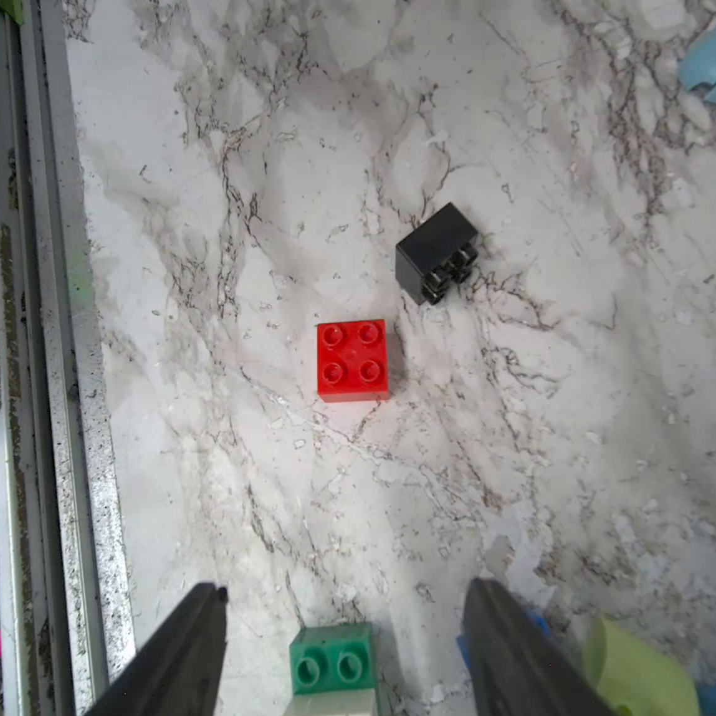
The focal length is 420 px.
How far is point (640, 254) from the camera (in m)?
0.20
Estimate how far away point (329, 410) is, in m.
0.20
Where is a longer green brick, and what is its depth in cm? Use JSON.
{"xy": [333, 650], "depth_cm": 16.1}
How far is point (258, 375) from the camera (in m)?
0.21
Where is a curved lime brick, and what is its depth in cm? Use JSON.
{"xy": [645, 687], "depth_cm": 14.6}
